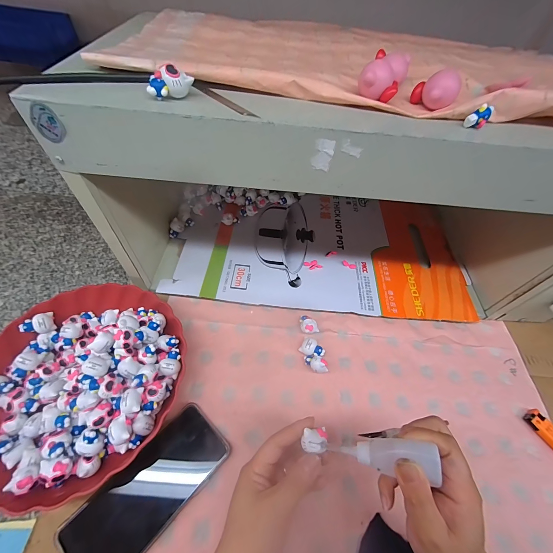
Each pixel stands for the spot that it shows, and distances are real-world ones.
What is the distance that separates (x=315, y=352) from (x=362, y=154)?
26.3 cm

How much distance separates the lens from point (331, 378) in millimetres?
365

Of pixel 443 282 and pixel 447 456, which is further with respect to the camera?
pixel 443 282

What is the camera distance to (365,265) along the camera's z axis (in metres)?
0.473

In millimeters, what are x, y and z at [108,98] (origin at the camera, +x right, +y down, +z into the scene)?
(-129, -137, 200)

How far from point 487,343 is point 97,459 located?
21.67 inches

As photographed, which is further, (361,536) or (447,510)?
(361,536)

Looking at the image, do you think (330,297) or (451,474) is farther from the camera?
(330,297)

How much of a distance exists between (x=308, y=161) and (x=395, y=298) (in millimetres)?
305

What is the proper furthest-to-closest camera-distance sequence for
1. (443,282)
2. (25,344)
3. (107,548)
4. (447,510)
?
(443,282), (25,344), (107,548), (447,510)

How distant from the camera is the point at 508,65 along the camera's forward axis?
0.299 metres

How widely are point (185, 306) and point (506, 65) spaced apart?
51.3 centimetres

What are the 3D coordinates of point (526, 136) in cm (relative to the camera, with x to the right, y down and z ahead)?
(21.7, -12.1, 22.6)

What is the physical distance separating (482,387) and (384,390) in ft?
0.470

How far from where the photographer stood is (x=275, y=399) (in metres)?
0.348

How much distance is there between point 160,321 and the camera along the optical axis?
350mm

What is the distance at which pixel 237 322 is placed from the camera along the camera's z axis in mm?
405

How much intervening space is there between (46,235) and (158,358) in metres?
0.350

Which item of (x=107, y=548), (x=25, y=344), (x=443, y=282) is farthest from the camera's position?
(x=443, y=282)

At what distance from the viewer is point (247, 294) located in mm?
418

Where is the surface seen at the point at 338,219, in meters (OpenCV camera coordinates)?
(0.129, -0.118, 0.539)

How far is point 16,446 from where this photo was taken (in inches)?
11.10

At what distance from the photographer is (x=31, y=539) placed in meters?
0.258
